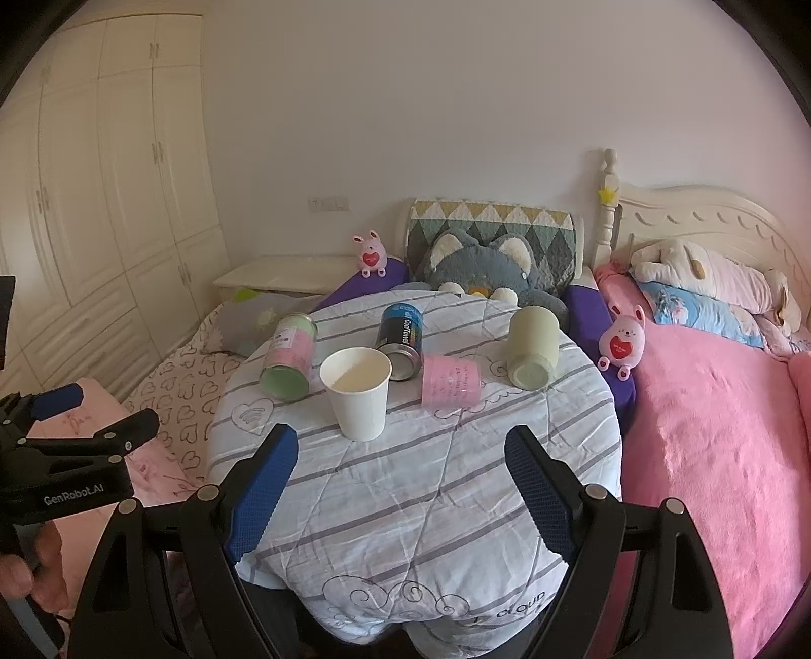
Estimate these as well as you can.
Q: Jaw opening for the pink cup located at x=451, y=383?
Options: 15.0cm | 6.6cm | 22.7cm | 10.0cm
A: 6.6cm
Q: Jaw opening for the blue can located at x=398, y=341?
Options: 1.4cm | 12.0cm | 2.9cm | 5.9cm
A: 5.9cm
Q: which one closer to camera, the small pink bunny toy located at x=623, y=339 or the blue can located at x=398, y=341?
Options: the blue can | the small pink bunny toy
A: the blue can
